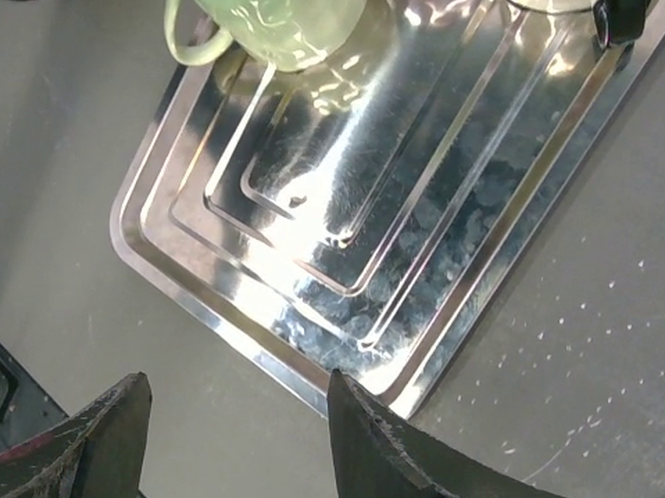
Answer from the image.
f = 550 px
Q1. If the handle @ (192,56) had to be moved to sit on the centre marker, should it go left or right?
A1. Right.

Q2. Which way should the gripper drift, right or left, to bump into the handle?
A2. Left.

